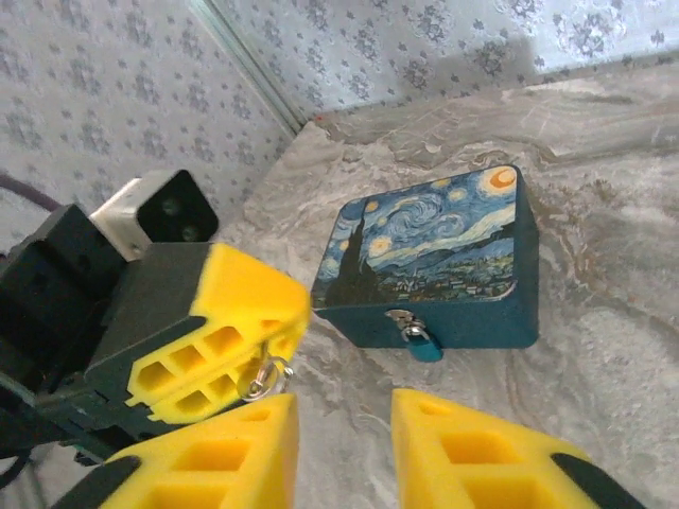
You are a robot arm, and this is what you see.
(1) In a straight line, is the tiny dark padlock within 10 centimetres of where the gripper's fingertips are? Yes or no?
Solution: No.
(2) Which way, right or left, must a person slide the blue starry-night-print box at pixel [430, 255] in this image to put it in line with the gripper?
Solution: Left.
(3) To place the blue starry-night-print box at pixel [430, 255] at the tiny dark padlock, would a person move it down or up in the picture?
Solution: Down.
